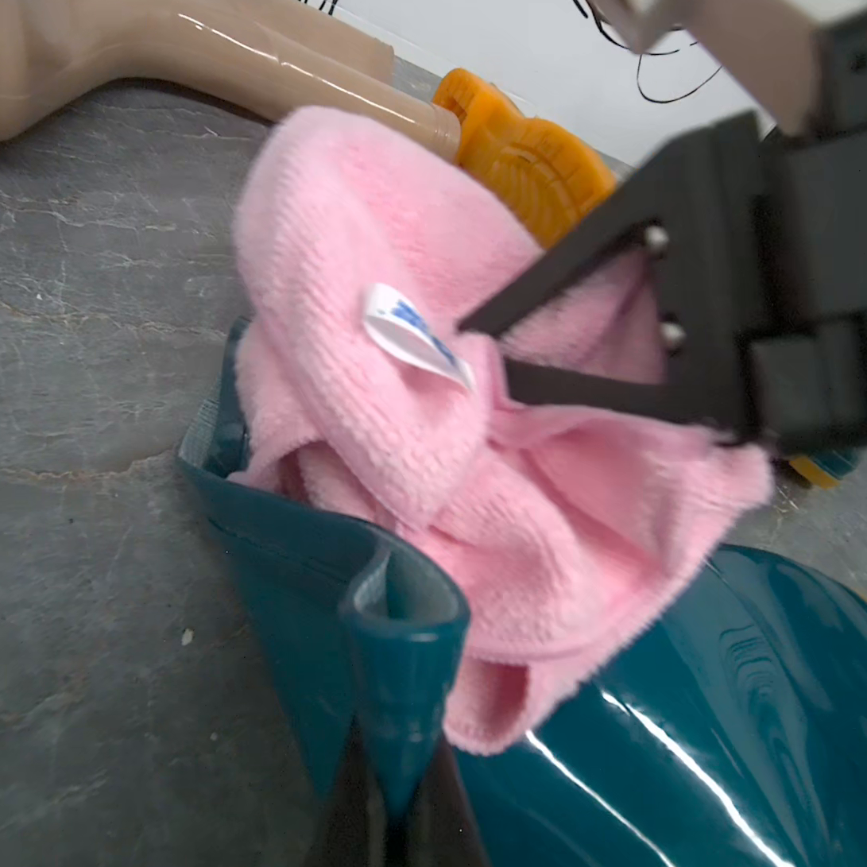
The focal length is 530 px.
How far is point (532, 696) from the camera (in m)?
0.12
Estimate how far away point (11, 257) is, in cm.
19.4
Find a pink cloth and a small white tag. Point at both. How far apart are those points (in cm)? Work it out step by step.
Pink cloth: pixel (573, 564), depth ≈ 12.2 cm
Small white tag: pixel (393, 322), depth ≈ 12.7 cm
Gap across the image ≈ 6.7 cm
Depth gap = 12.7 - 12.2 = 0.5 cm
Distance = √(gap across the image² + depth gap²) = √(6.7² + 0.5²) = 6.7 cm
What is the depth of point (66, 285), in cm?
19.7
